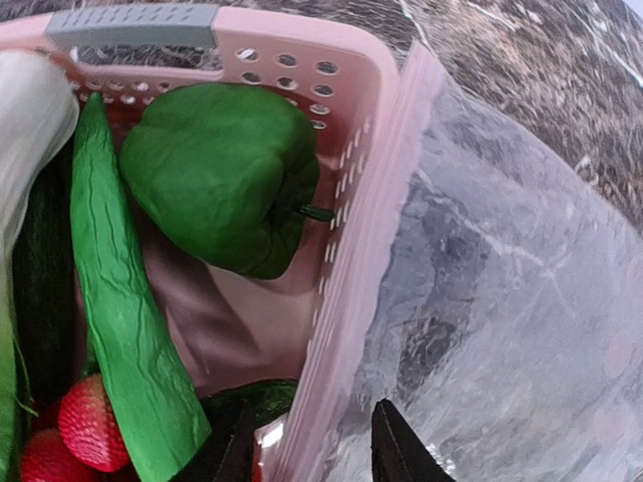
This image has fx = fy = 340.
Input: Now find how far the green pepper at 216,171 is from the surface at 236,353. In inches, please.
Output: 4.1 in.
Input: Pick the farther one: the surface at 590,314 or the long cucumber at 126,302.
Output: The surface at 590,314.
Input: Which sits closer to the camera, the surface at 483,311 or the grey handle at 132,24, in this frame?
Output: The grey handle at 132,24.
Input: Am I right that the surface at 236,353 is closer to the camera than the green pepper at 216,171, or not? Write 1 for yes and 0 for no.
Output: 0
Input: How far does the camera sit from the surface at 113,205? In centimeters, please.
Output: 12.1 cm.
